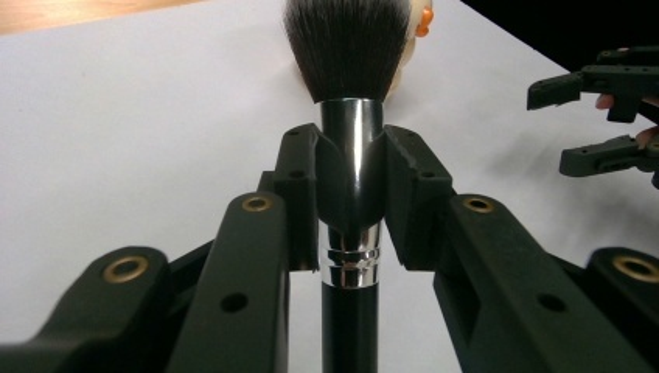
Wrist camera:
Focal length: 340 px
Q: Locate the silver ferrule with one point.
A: [353, 148]
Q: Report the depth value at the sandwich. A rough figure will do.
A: This photo doesn't show any sandwich.
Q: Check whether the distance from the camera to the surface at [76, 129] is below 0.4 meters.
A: yes
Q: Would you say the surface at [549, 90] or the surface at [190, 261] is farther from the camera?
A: the surface at [549, 90]
